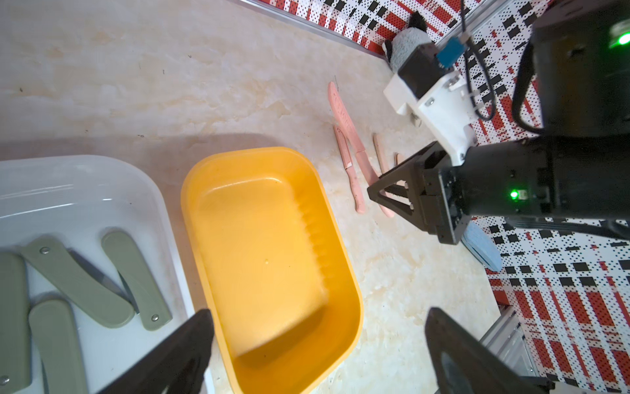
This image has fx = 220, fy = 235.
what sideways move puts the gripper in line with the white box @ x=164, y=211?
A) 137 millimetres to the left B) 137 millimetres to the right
A
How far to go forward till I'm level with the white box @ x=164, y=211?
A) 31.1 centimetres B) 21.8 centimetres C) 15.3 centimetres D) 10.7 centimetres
D
